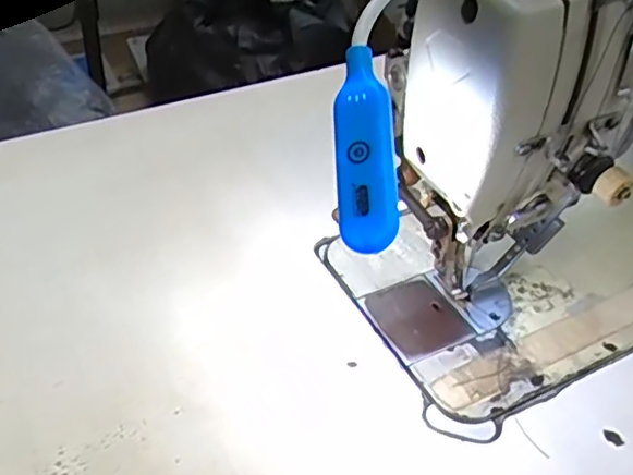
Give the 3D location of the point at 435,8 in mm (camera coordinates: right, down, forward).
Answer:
(58, -111, 327)

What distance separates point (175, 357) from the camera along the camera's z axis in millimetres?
418

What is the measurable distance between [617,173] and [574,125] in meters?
0.036

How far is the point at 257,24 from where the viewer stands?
1.410 m

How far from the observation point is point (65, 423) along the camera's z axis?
0.380 metres

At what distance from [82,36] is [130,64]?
47.0cm

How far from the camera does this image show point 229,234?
0.501 m

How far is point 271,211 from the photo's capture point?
1.683ft

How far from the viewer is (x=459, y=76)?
325mm

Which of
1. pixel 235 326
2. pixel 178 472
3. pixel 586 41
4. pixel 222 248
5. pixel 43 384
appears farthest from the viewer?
pixel 222 248

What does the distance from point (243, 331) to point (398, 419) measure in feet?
0.371

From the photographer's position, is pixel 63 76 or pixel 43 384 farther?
pixel 63 76

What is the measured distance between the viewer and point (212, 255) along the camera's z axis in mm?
486

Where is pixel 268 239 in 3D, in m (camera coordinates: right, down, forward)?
(-0.035, 0.001, 0.492)

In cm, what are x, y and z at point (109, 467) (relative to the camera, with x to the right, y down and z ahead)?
(-11.1, 12.3, 36.1)

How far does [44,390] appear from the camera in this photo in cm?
39.4

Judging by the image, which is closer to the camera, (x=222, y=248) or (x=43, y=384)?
(x=43, y=384)

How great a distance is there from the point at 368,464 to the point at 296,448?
0.041m

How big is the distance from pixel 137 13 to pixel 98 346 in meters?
2.142

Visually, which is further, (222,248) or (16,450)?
(222,248)

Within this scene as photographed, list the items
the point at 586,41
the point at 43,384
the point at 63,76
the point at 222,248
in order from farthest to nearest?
the point at 63,76 > the point at 222,248 > the point at 43,384 > the point at 586,41

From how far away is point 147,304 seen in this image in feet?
1.478

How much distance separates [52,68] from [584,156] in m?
1.425
